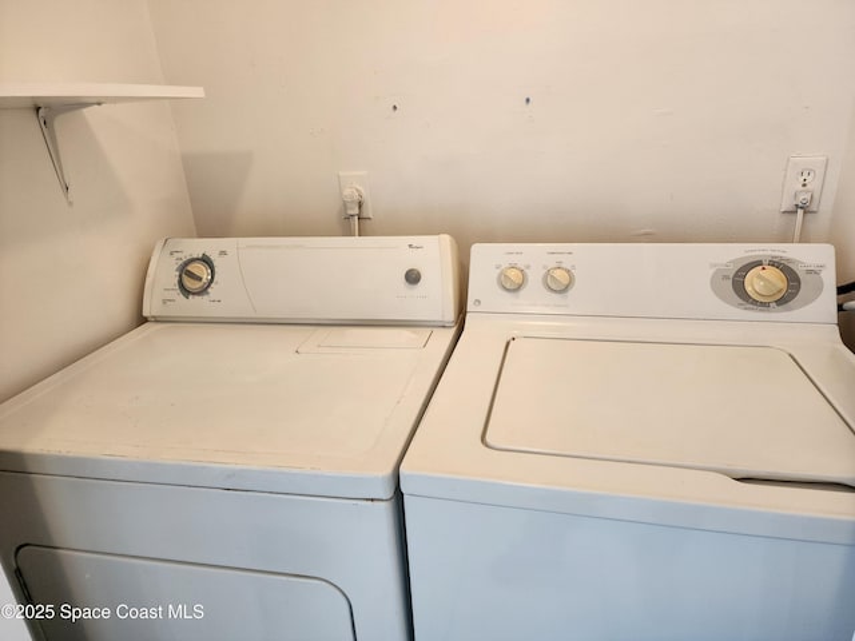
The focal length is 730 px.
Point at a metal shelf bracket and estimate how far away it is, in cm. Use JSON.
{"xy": [54, 142], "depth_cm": 139.5}
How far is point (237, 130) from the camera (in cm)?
171.1
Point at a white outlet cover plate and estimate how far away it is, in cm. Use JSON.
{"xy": [799, 186], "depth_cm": 148.3}
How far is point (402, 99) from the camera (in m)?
1.60
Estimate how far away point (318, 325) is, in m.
1.55
